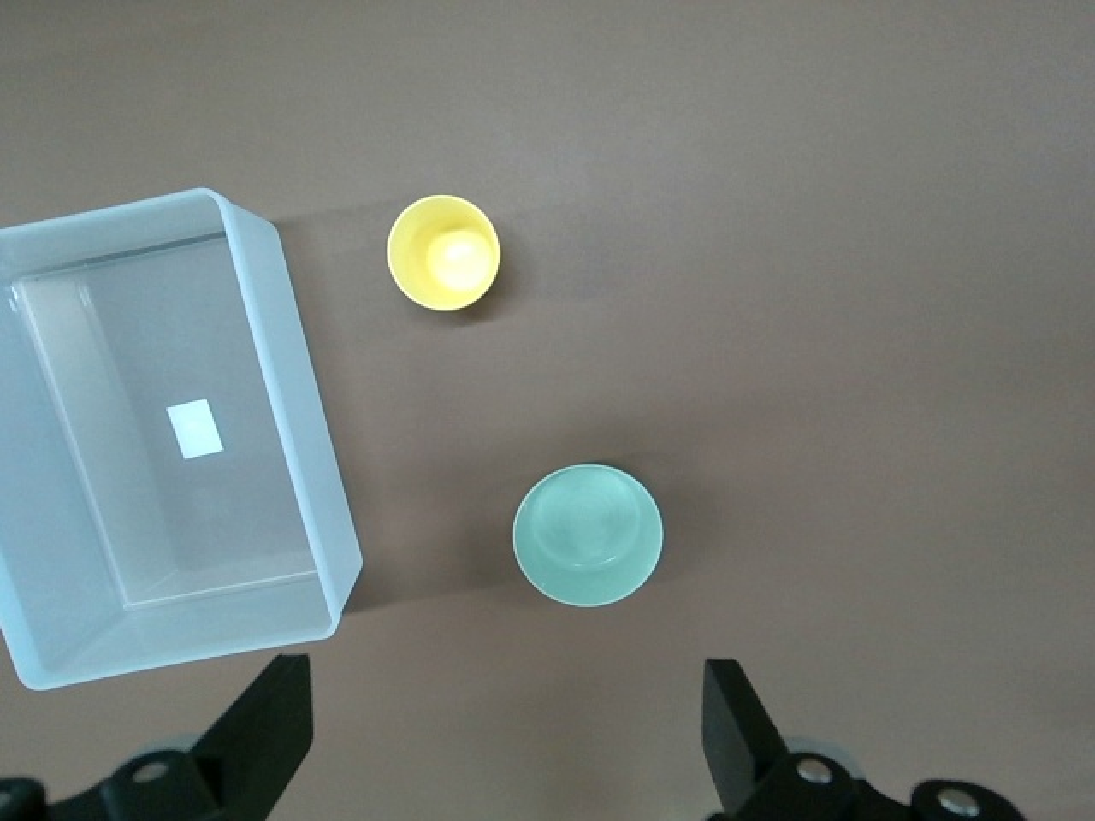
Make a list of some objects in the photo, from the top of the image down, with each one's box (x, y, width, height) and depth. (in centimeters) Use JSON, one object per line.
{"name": "clear plastic bin", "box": [0, 190, 361, 499], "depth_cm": 56.7}
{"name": "yellow cup", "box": [387, 195, 113, 116], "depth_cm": 52.6}
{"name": "teal bowl", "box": [513, 464, 151, 143], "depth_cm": 57.8}

